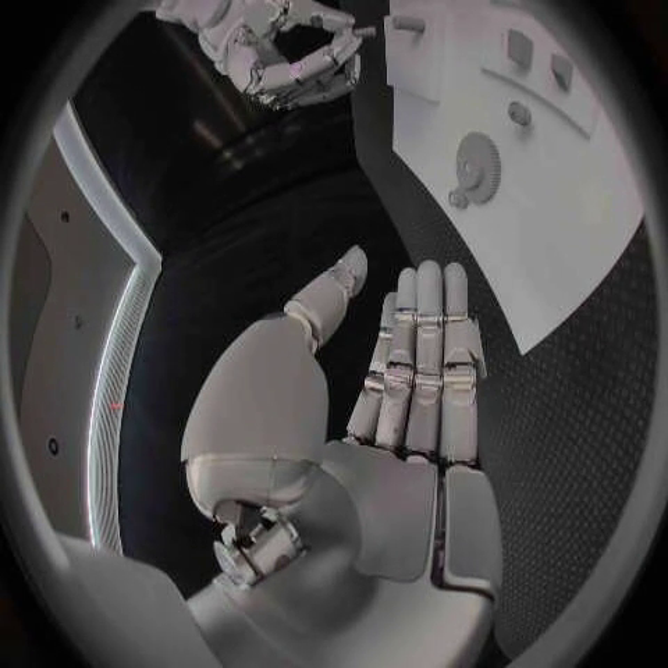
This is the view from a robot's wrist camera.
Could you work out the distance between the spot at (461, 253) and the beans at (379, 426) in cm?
I'd need a view that shows the beans, and this one doesn't.
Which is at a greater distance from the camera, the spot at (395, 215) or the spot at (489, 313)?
I think the spot at (395, 215).
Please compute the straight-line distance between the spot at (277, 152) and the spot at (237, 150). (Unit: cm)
About 24.6 cm, straight-line.
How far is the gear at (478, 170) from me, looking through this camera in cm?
The camera is 12.3 cm from the gear at (478, 170).
